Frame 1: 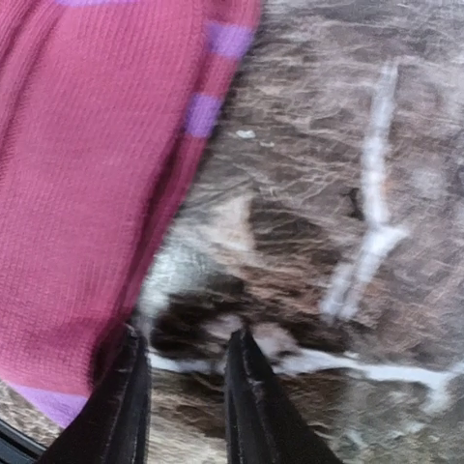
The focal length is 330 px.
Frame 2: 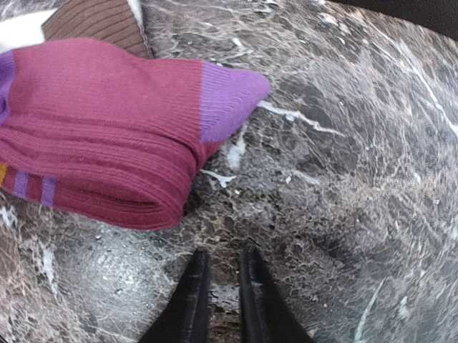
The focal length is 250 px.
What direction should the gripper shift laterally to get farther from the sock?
right
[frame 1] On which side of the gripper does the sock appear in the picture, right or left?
left
